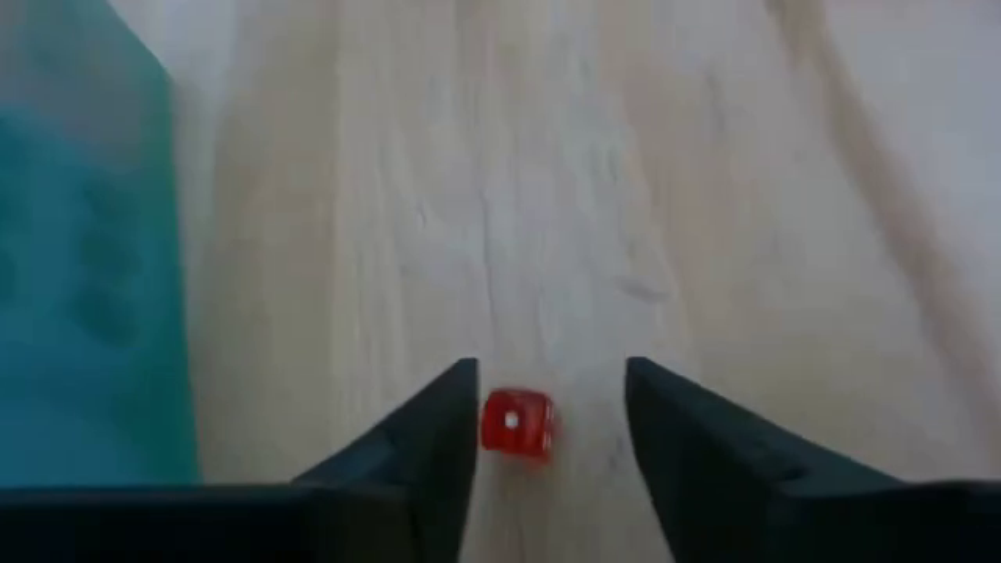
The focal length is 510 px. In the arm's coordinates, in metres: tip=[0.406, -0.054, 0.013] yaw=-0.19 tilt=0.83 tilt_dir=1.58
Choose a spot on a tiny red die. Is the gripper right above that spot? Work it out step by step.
Tiny red die: pixel (516, 426)
Going straight down, the gripper lands at: (557, 388)
Error right in the image ≈ -0.009 m
Error up in the image ≈ -0.010 m
Image right, in the arm's axes = (cos(yaw), sin(yaw)) = (cos(-0.19), sin(-0.19)) = (0.982, -0.189)
Image up, in the arm's axes = (-sin(yaw), cos(yaw)) = (0.189, 0.982)
Move = error right × image right + error up × image up = -0.009 × (0.982, -0.189) + (-0.010) × (0.189, 0.982) = (-0.011, -0.008) m
Goal = tip + move = (0.406, -0.054) + (-0.011, -0.008) = (0.395, -0.062) m
Distance to move = √((-0.011)² + (-0.008)²) = 0.014 m
Lined up (within 0.02 m)? 0.014 < 0.02, so yes
